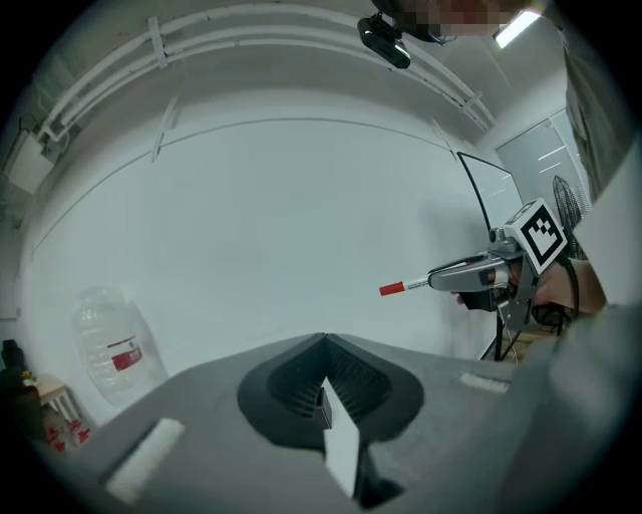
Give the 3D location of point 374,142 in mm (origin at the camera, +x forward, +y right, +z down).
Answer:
(791, 330, -730)

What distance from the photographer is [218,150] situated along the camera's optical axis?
21.97 inches

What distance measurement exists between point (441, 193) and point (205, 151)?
148.4 cm

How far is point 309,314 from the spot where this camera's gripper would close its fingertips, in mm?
497

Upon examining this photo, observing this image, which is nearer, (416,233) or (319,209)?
(319,209)

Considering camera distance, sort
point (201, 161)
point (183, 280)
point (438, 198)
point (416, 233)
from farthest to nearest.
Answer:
point (438, 198), point (416, 233), point (201, 161), point (183, 280)

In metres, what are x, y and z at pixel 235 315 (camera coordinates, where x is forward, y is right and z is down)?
(0.503, -0.327, 0.219)

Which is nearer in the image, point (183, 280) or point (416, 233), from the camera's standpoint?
point (183, 280)

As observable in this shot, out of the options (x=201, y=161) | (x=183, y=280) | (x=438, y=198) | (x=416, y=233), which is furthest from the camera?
(x=438, y=198)

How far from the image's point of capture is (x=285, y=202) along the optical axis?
1.998ft

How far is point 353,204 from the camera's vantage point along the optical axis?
2.251ft

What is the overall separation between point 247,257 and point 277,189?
1.037 feet

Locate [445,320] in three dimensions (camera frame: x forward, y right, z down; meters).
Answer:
(0.744, 0.765, 0.393)

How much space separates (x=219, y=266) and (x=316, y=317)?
428 mm

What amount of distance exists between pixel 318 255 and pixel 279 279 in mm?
183

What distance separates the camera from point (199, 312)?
46.6 cm

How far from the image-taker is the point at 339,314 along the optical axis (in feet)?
1.971

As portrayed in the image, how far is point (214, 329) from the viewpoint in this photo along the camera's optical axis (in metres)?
0.472

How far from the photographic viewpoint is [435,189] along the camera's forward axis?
2.853 ft

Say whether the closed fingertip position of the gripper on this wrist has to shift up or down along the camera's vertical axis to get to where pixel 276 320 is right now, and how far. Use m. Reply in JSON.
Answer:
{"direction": "down", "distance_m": 0.188}

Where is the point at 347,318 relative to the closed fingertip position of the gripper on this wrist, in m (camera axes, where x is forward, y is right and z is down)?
(0.496, 0.098, 0.205)

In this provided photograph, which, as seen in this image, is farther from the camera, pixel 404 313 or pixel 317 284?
pixel 404 313

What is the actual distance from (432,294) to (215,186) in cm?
122.9

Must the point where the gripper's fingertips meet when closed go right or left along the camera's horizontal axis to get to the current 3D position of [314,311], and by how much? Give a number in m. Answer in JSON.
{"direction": "left", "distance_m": 0.039}

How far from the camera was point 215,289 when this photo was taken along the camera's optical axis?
19.57 inches

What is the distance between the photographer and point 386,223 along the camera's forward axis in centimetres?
71.8

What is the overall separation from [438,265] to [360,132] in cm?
95.7
